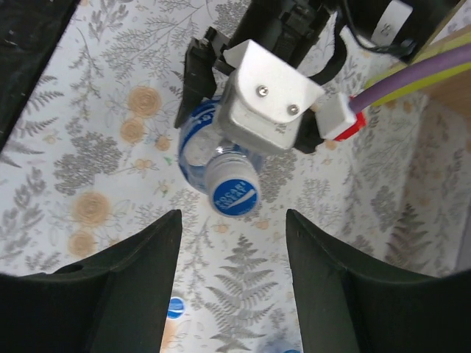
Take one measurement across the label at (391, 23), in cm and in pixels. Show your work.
Real span ~ 1.3 cm
Endpoints: (381, 17), (400, 29)
Span in pixels = sqrt((400 - 381)**2 + (29 - 17)**2) = 22 px
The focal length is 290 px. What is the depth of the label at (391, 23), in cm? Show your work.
Distance from the camera = focal length * real span / span in pixels = 290 * 1.3 / 22 = 17.1 cm
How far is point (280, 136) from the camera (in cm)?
15.1
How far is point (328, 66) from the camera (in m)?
0.197
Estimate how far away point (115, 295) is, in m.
0.069
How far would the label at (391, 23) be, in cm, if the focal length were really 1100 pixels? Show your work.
Distance from the camera = focal length * real span / span in pixels = 1100 * 1.3 / 22 = 65.0 cm
